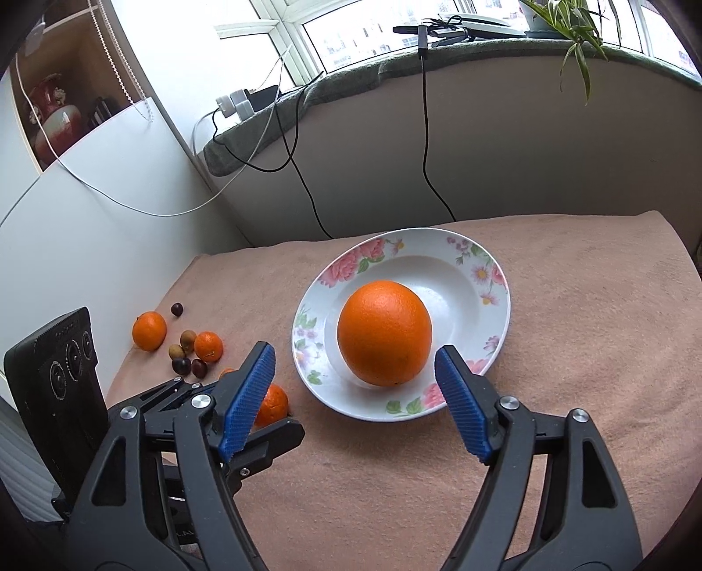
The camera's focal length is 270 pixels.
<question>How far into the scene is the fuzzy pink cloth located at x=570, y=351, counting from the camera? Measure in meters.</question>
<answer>about 0.15 meters</answer>
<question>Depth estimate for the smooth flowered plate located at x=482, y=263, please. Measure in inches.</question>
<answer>about 8 inches</answer>
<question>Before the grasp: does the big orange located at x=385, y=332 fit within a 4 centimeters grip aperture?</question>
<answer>no</answer>
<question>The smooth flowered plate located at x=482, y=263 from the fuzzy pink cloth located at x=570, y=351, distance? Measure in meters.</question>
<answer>about 0.10 meters</answer>
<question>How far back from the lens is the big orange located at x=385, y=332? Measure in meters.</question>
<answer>about 0.16 meters</answer>
